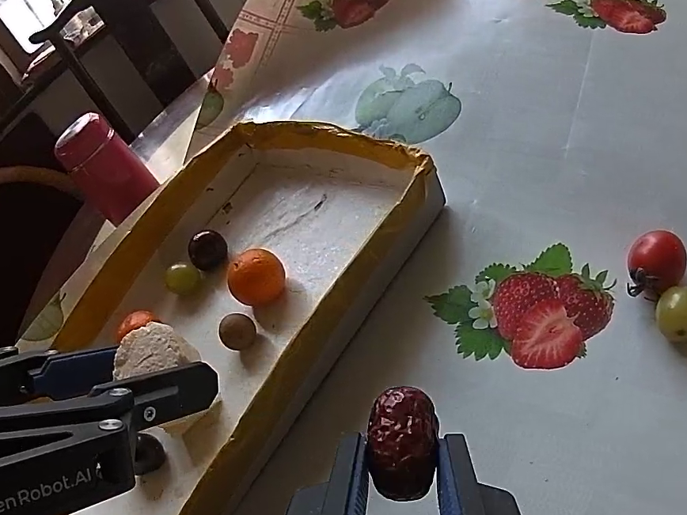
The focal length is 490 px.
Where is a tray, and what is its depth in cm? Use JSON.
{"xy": [343, 205], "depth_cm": 31.6}
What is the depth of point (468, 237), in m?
0.27
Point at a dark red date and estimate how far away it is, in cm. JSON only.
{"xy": [400, 422], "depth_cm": 12.2}
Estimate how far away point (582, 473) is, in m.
0.19
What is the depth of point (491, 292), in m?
0.25
